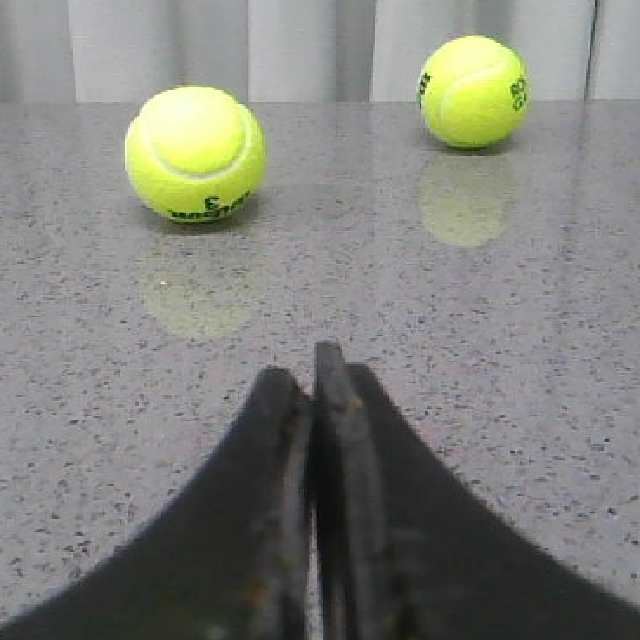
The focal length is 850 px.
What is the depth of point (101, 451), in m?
0.265
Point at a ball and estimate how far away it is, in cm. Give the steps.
Position in the image: (195, 144)
Edge pixels: (139, 113), (249, 196)
Size in the image = sqrt((249 - 139)^2 + (196 - 113)^2) = 138 px
Real size ≈ 6.7 cm
Depth = focal length * real size / size in the image = 850 * 6.7 / 138 = 41.3 cm
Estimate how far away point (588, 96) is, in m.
0.659
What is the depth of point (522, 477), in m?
0.247
